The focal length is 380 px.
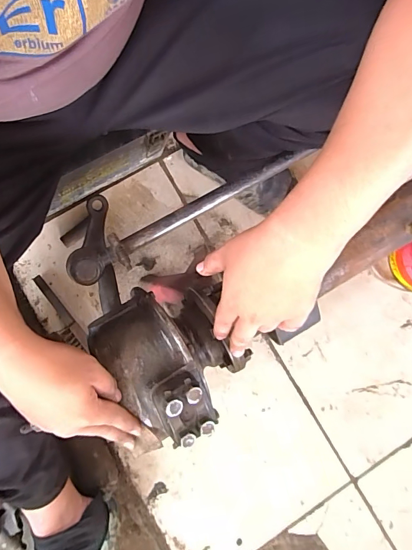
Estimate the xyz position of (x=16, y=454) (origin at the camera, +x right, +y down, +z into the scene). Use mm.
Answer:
(-295, 268, 563)

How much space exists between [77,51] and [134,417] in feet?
1.269

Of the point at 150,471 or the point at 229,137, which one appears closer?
the point at 229,137

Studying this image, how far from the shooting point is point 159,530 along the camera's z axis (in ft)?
2.603

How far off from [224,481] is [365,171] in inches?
28.31

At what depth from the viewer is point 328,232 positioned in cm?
32.9

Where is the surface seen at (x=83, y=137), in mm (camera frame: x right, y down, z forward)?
(-170, -191, 476)

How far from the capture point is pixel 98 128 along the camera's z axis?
1.556 feet

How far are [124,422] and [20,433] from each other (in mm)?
258

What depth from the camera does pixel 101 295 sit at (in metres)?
0.548

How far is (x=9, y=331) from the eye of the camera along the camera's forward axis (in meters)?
0.333

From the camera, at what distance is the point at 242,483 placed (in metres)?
0.843

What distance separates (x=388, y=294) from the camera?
0.936 meters

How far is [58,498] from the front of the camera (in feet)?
2.145

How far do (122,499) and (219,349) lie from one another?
0.477 meters

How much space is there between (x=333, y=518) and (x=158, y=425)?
23.86 inches

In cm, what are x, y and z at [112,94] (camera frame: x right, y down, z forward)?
(-12.4, -23.6, 45.0)

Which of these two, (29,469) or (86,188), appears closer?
(29,469)

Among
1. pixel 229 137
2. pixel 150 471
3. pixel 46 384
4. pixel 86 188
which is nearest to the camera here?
pixel 46 384

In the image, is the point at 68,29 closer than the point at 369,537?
Yes

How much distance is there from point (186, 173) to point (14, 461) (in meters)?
0.629

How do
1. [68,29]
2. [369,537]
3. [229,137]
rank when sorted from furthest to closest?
[369,537], [229,137], [68,29]

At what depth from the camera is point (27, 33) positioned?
280 mm
